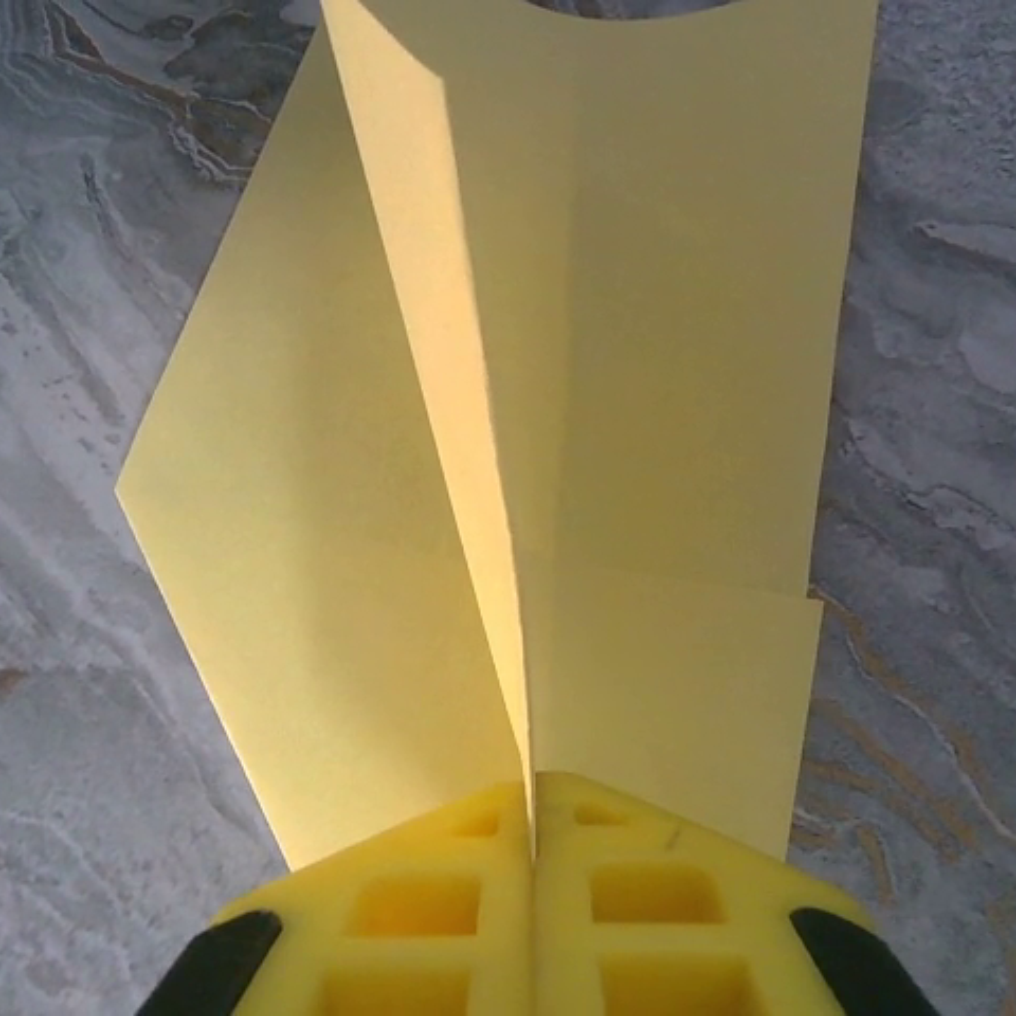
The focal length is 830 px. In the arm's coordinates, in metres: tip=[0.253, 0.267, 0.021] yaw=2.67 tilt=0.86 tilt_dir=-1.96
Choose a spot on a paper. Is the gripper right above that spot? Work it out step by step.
Paper: pixel (587, 318)
Where the gripper would land: (539, 824)
Offset right in the image ≈ 0.009 m
Offset up in the image ≈ 0.068 m
Image right, in the arm's axes = (cos(yaw), sin(yaw)) = (cos(2.67), sin(2.67)) = (-0.891, 0.454)
Image up, in the arm's axes = (-sin(yaw), cos(yaw)) = (-0.454, -0.891)
Move = offset right · image right + offset up · image up = 0.009 · (-0.891, 0.454) + 0.068 · (-0.454, -0.891) = (-0.039, -0.057) m
New position = tip + move = (0.253, 0.267) + (-0.039, -0.057) = (0.214, 0.210) m
Distance to move = √((-0.039)² + (-0.057)²) = 0.069 m
Lined up (within 0.02 m)? 0.069 ≥ 0.02, so no
